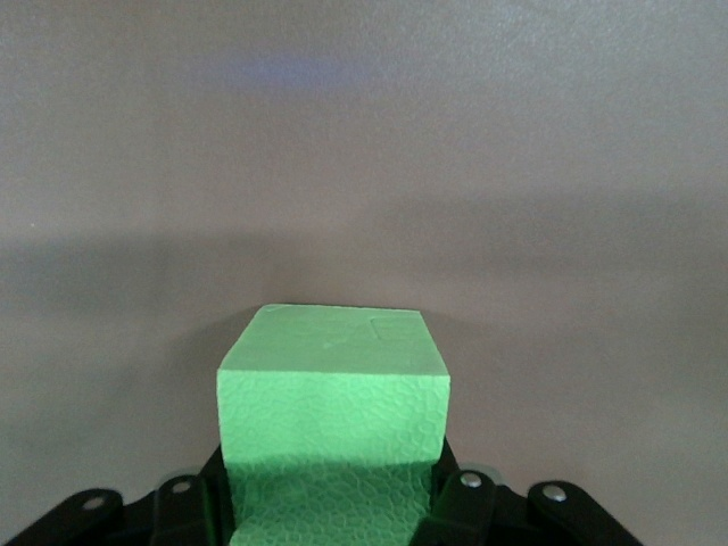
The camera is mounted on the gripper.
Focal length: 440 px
| the green block @ (332, 399) z distance from camera (cm) | 11.8 |
| pixel (403, 414) depth from viewpoint (cm) | 11.9 |
| pixel (296, 340) depth (from camera) (cm) | 13.7 |
| viewer distance to pixel (329, 110) (cm) | 15.0 |
| pixel (710, 292) distance to camera (cm) | 17.5 |
| front-most of pixel (289, 490), pixel (422, 88) | pixel (289, 490) |
| Euclidean the green block @ (332, 399)–pixel (329, 110) (cm) | 9.5 |
